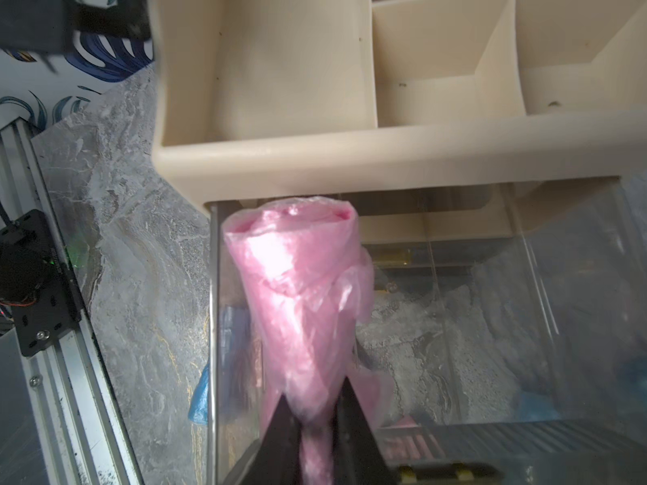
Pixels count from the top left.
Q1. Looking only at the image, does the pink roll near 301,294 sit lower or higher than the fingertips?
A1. Higher

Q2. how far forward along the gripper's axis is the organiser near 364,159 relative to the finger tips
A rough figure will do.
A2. 4 centimeters

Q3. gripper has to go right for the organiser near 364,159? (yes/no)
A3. Yes

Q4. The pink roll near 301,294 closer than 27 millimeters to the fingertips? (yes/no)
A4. No

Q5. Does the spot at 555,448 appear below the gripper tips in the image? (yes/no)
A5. Yes

